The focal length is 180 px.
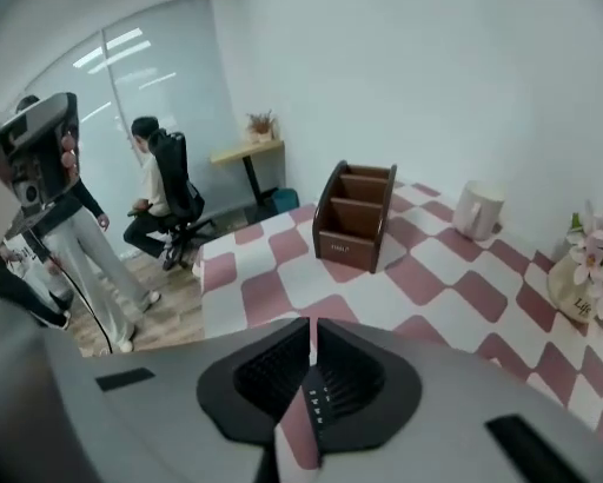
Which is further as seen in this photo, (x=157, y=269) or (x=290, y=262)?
(x=157, y=269)

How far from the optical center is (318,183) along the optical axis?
3.616 ft

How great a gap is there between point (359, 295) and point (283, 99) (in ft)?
4.154

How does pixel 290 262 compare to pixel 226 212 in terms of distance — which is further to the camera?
pixel 226 212

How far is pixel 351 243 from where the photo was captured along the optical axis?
25.2 centimetres

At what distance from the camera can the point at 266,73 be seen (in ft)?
3.256

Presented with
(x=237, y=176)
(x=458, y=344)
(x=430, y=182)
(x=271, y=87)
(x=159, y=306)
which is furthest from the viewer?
(x=237, y=176)

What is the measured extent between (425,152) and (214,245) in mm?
577

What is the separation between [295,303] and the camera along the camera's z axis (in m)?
0.252

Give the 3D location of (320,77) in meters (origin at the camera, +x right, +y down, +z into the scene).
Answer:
(0.073, -0.694, 0.586)

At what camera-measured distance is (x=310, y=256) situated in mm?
317

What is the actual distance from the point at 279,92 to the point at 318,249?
122.2cm

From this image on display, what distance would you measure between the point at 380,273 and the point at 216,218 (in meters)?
2.154

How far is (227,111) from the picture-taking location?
148.9 centimetres

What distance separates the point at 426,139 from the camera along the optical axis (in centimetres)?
35.7

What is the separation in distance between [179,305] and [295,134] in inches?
59.42

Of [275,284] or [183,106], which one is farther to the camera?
[183,106]

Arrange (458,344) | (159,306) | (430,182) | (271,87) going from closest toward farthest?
1. (458,344)
2. (430,182)
3. (271,87)
4. (159,306)

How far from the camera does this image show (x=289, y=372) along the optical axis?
0.265ft

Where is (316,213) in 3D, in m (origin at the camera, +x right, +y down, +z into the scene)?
(0.022, -0.042, 0.267)

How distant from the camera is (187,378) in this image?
4.4 cm

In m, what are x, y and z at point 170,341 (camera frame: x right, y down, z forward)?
(-0.909, 0.689, 1.004)

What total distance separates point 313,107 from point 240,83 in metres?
1.262
